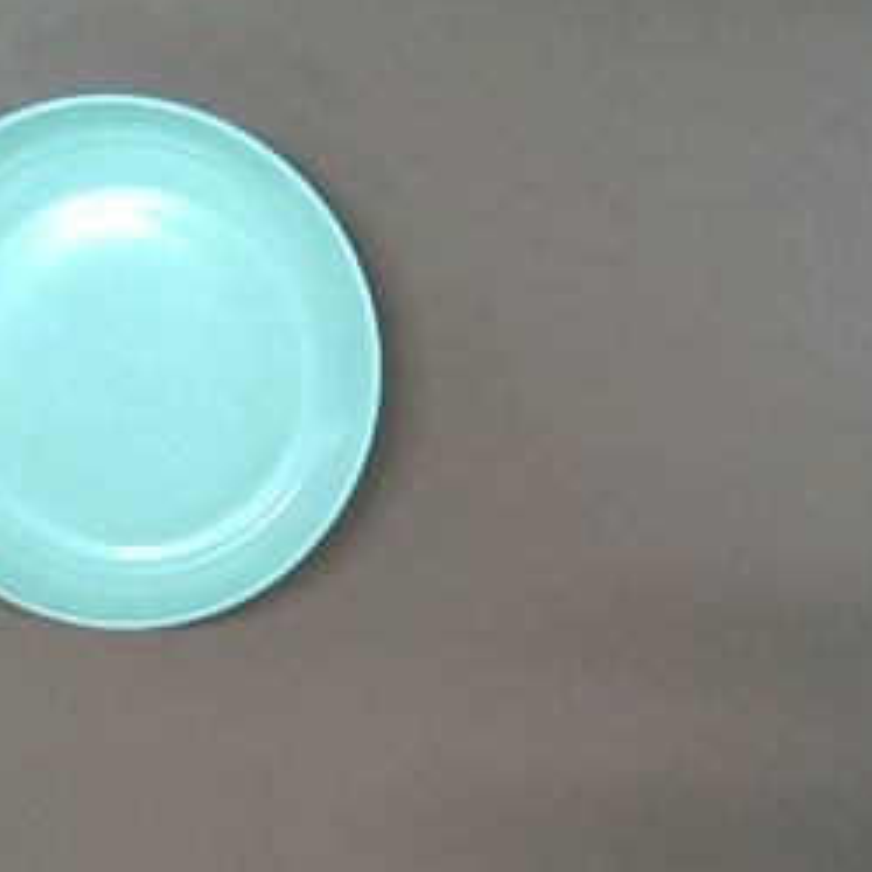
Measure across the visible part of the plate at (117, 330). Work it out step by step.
Physical size ≈ 20.1 cm
Edge pixels: (119, 96), (119, 628)
Size in the image = 628 - 96 = 532 px
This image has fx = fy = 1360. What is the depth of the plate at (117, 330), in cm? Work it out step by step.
Distance = focal length * physical size / size in the image = 1360 * 20.1 / 532 = 51.4 cm
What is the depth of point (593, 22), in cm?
50.0
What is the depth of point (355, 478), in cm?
51.8
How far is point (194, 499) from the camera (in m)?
0.544
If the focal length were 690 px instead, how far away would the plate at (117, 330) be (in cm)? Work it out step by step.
Distance = focal length * physical size / size in the image = 690 * 20.1 / 532 = 26.1 cm
